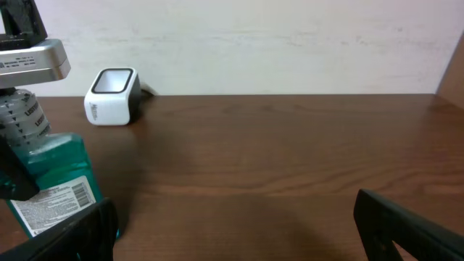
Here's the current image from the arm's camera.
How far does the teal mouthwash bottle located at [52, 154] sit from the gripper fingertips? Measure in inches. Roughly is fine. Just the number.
7

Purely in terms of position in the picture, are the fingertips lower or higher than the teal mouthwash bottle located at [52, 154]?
lower

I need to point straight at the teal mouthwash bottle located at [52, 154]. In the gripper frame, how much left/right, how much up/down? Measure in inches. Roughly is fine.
left: 6 and down: 1

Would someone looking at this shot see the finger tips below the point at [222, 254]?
no

